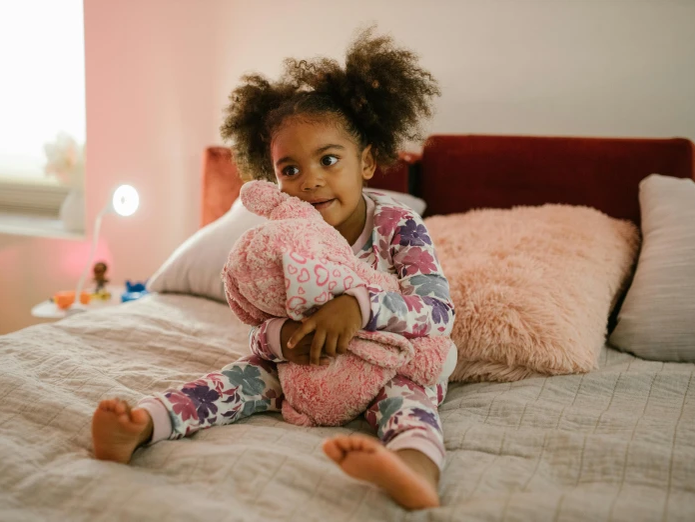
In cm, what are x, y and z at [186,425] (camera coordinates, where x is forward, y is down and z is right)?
(96, 25, -25)

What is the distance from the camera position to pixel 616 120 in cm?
191

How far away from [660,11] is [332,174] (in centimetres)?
126

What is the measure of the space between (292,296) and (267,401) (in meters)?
0.25

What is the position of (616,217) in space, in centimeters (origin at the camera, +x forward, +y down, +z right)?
(174, -12, 75)

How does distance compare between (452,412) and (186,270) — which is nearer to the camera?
(452,412)

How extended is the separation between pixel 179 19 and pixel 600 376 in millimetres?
2076

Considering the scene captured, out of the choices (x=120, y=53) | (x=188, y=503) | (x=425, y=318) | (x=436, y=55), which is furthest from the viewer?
(x=120, y=53)

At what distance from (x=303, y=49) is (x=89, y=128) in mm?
953

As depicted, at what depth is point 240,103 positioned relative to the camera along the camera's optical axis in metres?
1.35

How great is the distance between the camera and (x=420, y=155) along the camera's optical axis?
6.74 ft

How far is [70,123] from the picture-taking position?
2856 mm

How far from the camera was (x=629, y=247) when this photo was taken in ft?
5.14

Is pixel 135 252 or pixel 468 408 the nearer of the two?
pixel 468 408

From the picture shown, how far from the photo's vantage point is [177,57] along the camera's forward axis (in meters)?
2.47

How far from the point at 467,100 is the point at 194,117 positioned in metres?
1.12

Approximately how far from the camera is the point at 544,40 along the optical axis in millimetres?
1946

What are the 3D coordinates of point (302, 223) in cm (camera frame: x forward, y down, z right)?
(101, -6, -7)

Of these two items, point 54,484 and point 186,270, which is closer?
point 54,484

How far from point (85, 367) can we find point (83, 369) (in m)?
0.01

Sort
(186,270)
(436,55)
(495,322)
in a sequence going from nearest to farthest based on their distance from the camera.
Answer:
(495,322) → (186,270) → (436,55)

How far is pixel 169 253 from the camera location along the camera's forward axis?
262cm

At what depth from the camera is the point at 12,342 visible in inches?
51.2
